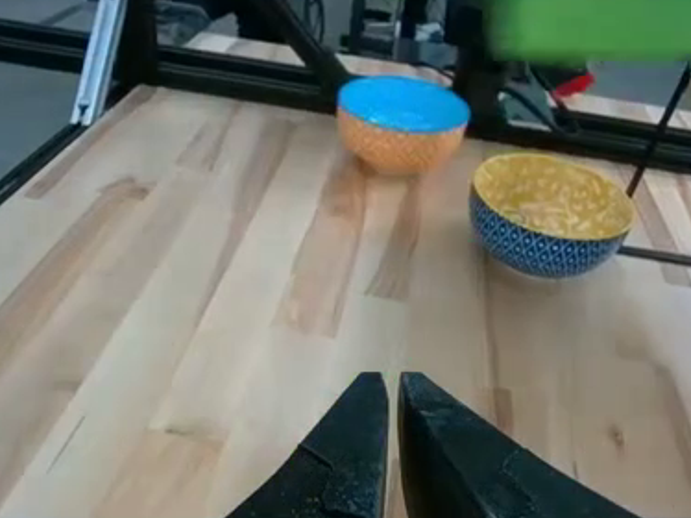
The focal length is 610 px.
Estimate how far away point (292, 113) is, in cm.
62.6
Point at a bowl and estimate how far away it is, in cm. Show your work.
Location: (396, 108)
Edge pixels: (339, 125), (466, 125)
Size in pixels = 466 − 339 = 127 px
Physical size ≈ 11.6 cm
Distance from the camera = focal length × physical size / size in pixels = 610 × 11.6 / 127 = 55.7 cm
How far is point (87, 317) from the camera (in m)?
0.37
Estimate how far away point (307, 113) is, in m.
0.63
